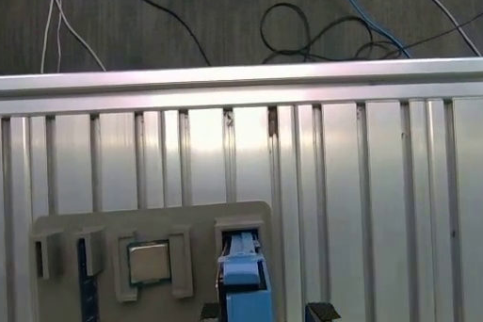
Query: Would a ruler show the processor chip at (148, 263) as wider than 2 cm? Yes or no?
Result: yes
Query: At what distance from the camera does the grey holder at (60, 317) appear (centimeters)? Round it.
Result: 32 cm
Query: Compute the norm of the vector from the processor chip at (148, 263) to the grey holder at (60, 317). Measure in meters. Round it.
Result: 0.09 m
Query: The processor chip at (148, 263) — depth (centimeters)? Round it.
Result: 31 cm
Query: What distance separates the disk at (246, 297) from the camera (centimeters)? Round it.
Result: 17 cm
